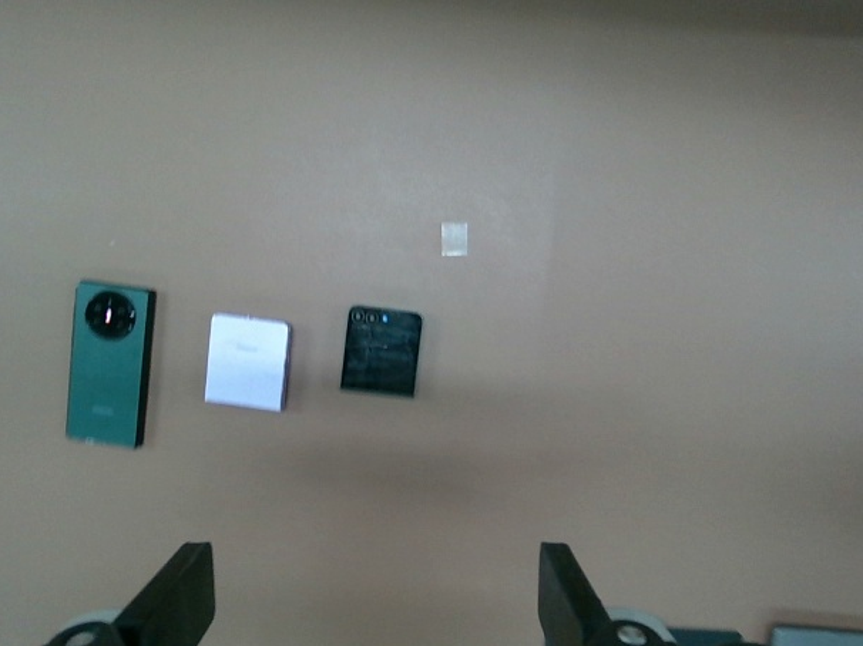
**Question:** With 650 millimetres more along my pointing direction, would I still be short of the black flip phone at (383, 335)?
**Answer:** no

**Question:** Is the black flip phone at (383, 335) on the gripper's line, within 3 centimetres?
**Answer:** no

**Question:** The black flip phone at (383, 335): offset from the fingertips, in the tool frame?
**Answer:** 17 millimetres left; 42 millimetres up; 368 millimetres forward

